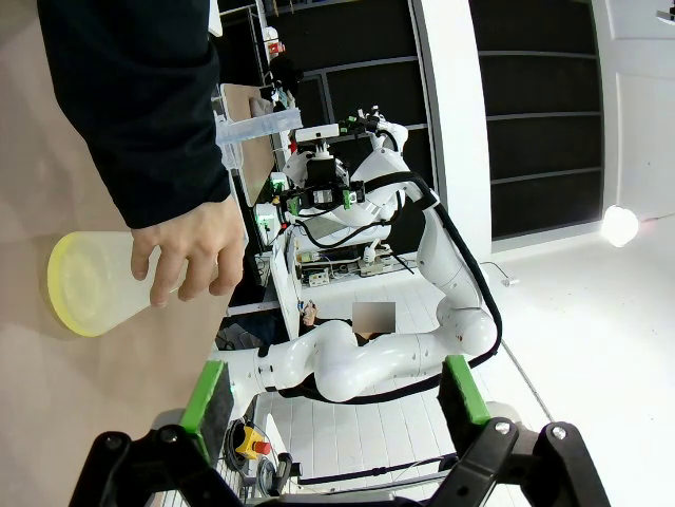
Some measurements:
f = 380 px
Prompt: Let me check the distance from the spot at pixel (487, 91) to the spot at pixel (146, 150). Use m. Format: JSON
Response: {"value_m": 4.79}

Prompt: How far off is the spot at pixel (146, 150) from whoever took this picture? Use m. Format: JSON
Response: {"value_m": 0.21}

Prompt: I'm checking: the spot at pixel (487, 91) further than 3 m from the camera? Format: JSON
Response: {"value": true}

